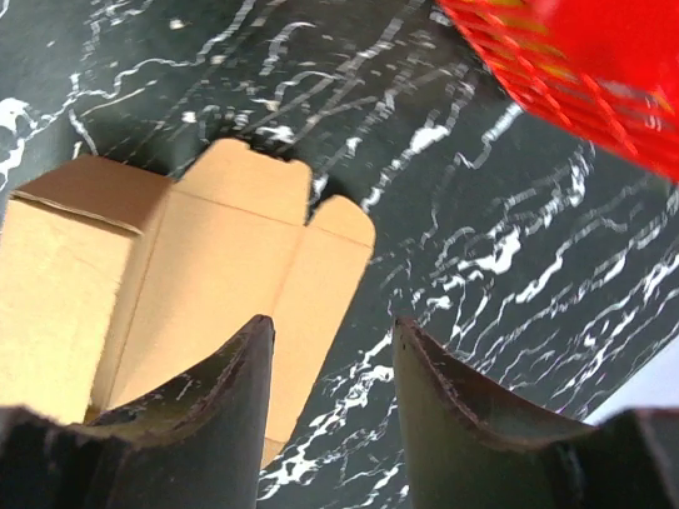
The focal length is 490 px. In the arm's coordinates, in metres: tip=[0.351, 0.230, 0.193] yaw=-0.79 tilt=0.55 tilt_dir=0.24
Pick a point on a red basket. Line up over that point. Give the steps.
Red basket: pixel (614, 50)
Where the gripper would land: (251, 189)
Error right in the image ≈ 0.121 m
Error up in the image ≈ 0.078 m
Image right, in the arm's axes = (cos(yaw), sin(yaw)) = (cos(-0.79), sin(-0.79)) = (0.704, -0.710)
Image up, in the arm's axes = (-sin(yaw), cos(yaw)) = (0.710, 0.704)
Move = error right × image right + error up × image up = 0.121 × (0.704, -0.710) + 0.078 × (0.710, 0.704) = (0.141, -0.031) m
Target = tip + move = (0.351, 0.230) + (0.141, -0.031) = (0.492, 0.199) m
Length of the move = √(0.141² + (-0.031)²) = 0.144 m
Already lined up (within 0.02 m)? 0.144 ≥ 0.02, so no
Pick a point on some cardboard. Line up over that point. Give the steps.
Cardboard: pixel (80, 241)
Where the gripper would land: (251, 189)
Error right in the image ≈ -0.082 m
Error up in the image ≈ 0.007 m (measured in the arm's xy plane; from this camera angle, the point appears below the landing spot)
Image right, in the arm's axes = (cos(yaw), sin(yaw)) = (cos(-0.79), sin(-0.79)) = (0.704, -0.710)
Image up, in the arm's axes = (-sin(yaw), cos(yaw)) = (0.710, 0.704)
Move = error right × image right + error up × image up = -0.082 × (0.704, -0.710) + 0.007 × (0.710, 0.704) = (-0.053, 0.063) m
Target = tip + move = (0.351, 0.230) + (-0.053, 0.063) = (0.298, 0.293) m
Length of the move = √((-0.053)² + 0.063²) = 0.082 m
Already lined up (within 0.02 m)? 0.082 ≥ 0.02, so no
